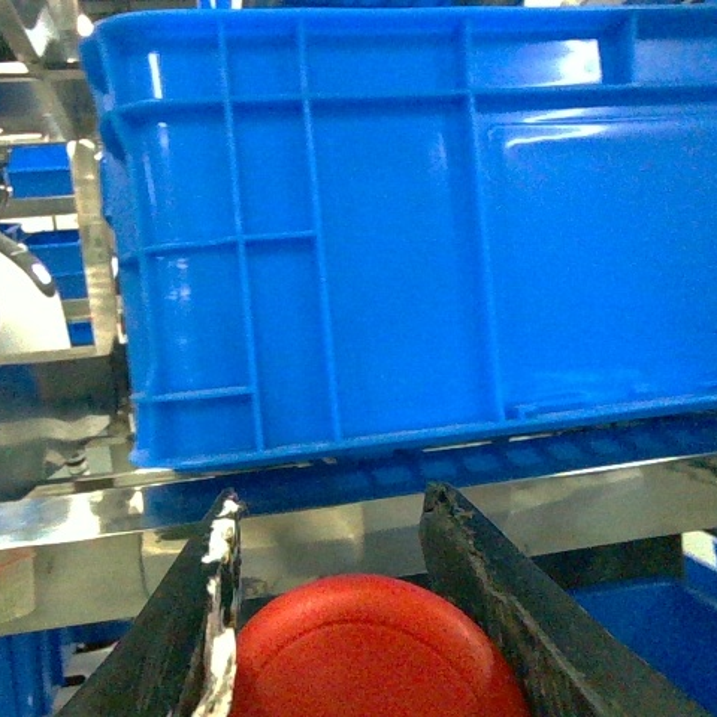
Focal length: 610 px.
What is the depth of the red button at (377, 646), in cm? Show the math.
Actual size ≈ 3.0 cm
Opposite edges: (238, 646), (493, 646)
Apparent size = 493 - 238 = 255 px
Depth = focal length × actual size / apparent size = 610 × 3.0 / 255 = 7.2 cm
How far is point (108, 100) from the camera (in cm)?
22.6
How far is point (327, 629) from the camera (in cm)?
7.1
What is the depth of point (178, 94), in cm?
20.7
